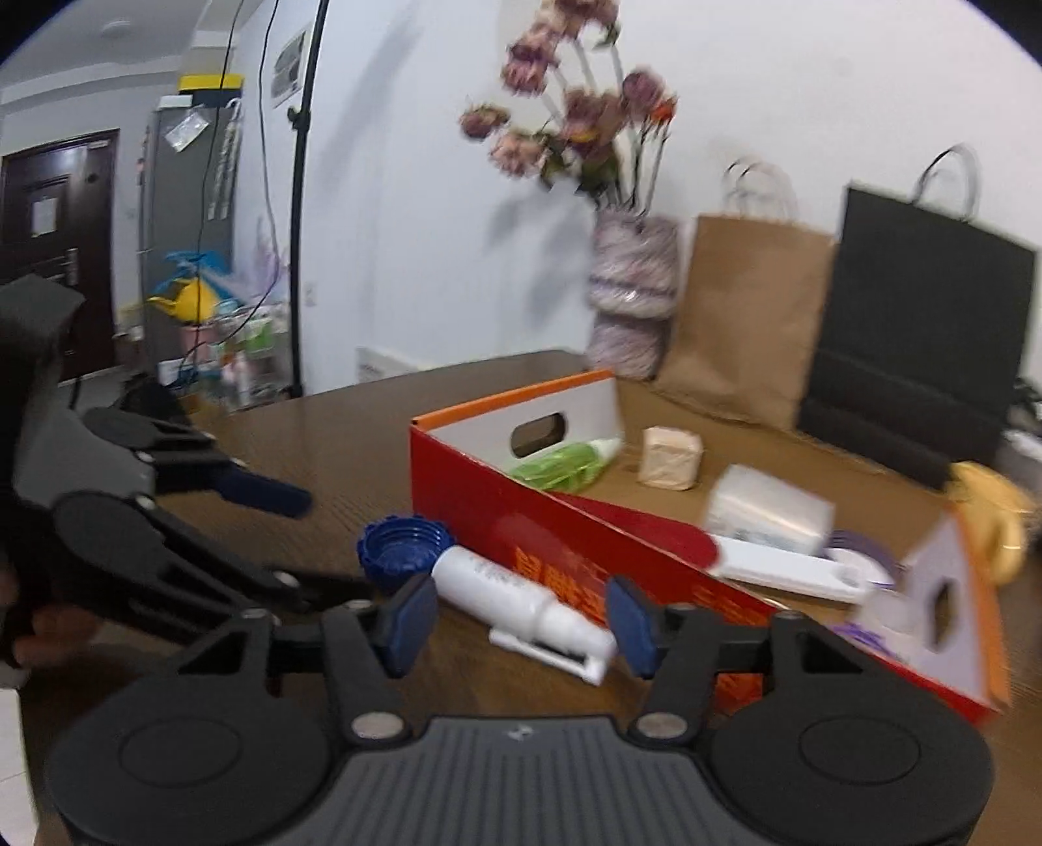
(1) If a person described the green bottle @ (570, 468) as being to the left of the round lid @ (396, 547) here, did they make an error?
[a] yes
[b] no
Solution: [a] yes
(2) Explaining to a person looking back at the camera: is the green bottle @ (570, 468) on their left or right relative to the round lid?
[a] left
[b] right
Solution: [a] left
(3) If a lamp at the camera lit two equally pale objects, which would get less light, the green bottle @ (570, 468) or the white bottle @ (522, 612)?
[a] the green bottle
[b] the white bottle
Solution: [a] the green bottle
(4) Does the green bottle @ (570, 468) fail to be farther from the camera than the white bottle @ (522, 612)?
[a] yes
[b] no
Solution: [b] no
